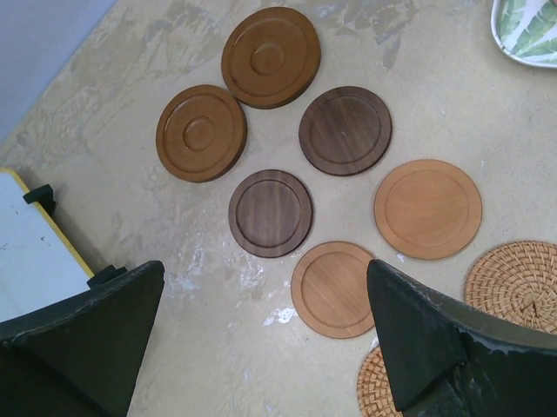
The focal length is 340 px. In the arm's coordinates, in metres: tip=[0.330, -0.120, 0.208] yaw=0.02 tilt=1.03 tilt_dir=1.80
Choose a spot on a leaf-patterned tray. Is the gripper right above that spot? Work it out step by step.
Leaf-patterned tray: at (523, 23)
Where the gripper would land: (333, 267)
Gap right in the image ≈ 0.173 m
Gap up in the image ≈ 0.210 m
Image right, in the arm's axes = (cos(yaw), sin(yaw)) = (cos(0.02), sin(0.02)) = (1.000, 0.020)
Image up, in the arm's axes = (-sin(yaw), cos(yaw)) = (-0.020, 1.000)
Move = gap right × image right + gap up × image up = 0.173 × (1.000, 0.020) + 0.210 × (-0.020, 1.000) = (0.169, 0.213) m
Goal = tip + move = (0.330, -0.120) + (0.169, 0.213) = (0.499, 0.093) m
Length of the move = √(0.169² + 0.213²) = 0.272 m
Lined up (within 0.02 m)? 0.272 ≥ 0.02, so no
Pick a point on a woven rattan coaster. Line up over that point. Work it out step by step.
Woven rattan coaster: at (511, 282)
Where the gripper would land: (333, 267)
Gap right in the image ≈ 0.147 m
Gap up in the image ≈ -0.013 m
Image right, in the arm's axes = (cos(yaw), sin(yaw)) = (cos(0.02), sin(0.02)) = (1.000, 0.020)
Image up, in the arm's axes = (-sin(yaw), cos(yaw)) = (-0.020, 1.000)
Move = gap right × image right + gap up × image up = 0.147 × (1.000, 0.020) + (-0.013) × (-0.020, 1.000) = (0.147, -0.010) m
Goal = tip + move = (0.330, -0.120) + (0.147, -0.010) = (0.477, -0.130) m
Length of the move = √(0.147² + (-0.010)²) = 0.147 m
Lined up already (within 0.02 m)? 0.147 ≥ 0.02, so no
